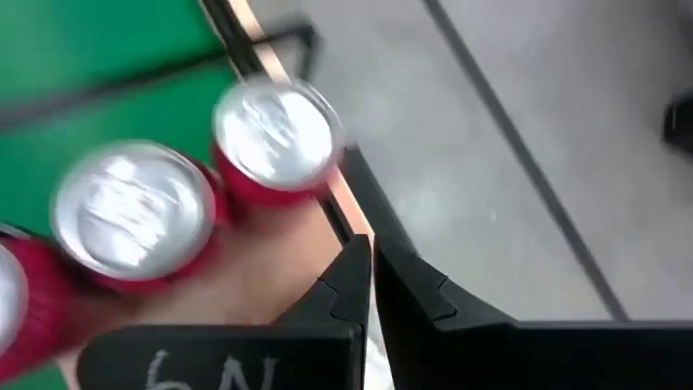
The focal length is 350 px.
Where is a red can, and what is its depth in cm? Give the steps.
Position in the image: (37, 290)
Edges: (37, 238), (37, 363)
Size in the image = 363 − 238 = 125 px
True size ≈ 4.7 cm
Distance = focal length × true size ÷ size in the image = 350 × 4.7 ÷ 125 = 13.2 cm
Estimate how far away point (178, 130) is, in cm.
32.3
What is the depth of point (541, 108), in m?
1.575
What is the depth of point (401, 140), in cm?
135.8
